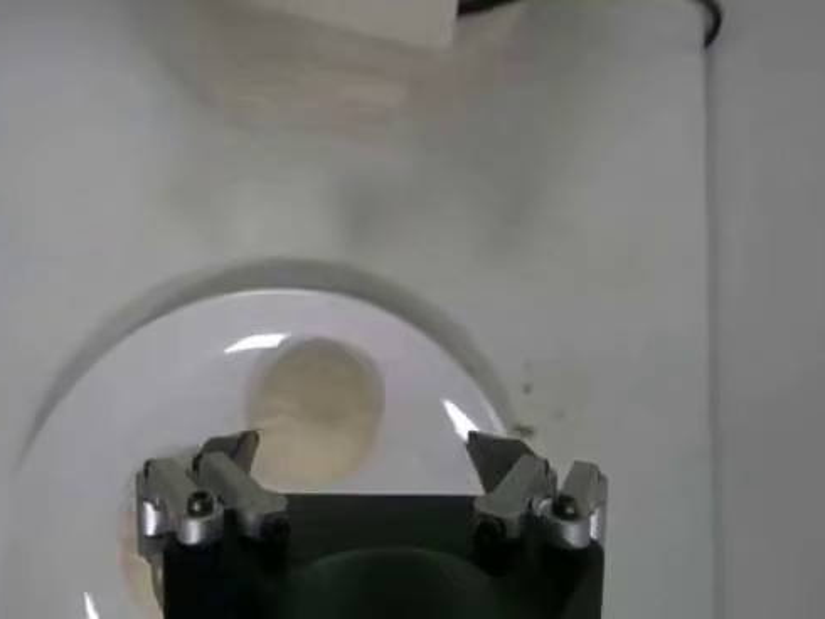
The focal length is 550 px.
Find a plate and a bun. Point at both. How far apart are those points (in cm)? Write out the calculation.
Plate: at (132, 438), depth ≈ 32.1 cm
Bun: at (315, 402), depth ≈ 34.1 cm
Gap in the image plane ≈ 10.8 cm
Depth gap = 34.1 − 32.1 = 2.0 cm
Straight-line distance = √(gap in the image plane² + depth gap²) = √(10.8² + 2.0²) = 11.0 cm
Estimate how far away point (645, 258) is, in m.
0.397
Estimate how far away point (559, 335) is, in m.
0.381
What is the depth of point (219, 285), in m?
0.349
